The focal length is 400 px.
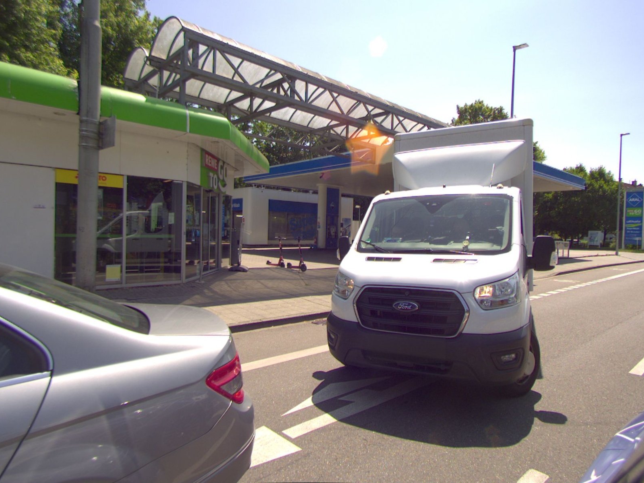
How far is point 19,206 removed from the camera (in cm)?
732

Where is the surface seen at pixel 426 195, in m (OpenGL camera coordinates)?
(1.29, 0.55, -5.01)

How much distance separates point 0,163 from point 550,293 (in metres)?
13.5

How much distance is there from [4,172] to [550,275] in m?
18.3

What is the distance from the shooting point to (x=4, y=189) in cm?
716

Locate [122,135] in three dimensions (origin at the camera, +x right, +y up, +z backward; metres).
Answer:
(-4.34, 2.23, -8.51)

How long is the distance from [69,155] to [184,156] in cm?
243

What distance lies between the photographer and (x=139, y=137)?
28.7ft

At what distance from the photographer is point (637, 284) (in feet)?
45.3

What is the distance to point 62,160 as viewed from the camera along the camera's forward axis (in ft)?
25.5

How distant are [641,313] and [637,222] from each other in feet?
165

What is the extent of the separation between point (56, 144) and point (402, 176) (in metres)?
6.69

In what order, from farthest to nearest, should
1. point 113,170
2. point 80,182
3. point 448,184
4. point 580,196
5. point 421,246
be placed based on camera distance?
point 580,196, point 113,170, point 80,182, point 448,184, point 421,246

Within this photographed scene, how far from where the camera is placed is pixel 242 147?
10.1 m

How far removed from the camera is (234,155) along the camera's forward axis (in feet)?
36.2

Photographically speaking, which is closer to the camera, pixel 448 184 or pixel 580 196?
pixel 448 184

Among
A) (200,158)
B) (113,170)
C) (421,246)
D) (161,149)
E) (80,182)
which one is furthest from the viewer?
(200,158)

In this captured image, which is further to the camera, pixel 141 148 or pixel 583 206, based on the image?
pixel 583 206

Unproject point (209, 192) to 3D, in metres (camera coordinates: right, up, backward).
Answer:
(-3.28, 1.38, -11.50)

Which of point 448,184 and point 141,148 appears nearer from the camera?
point 448,184

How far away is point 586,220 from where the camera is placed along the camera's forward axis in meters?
56.0

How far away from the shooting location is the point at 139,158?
8.75 metres

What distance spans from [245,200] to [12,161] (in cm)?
2398
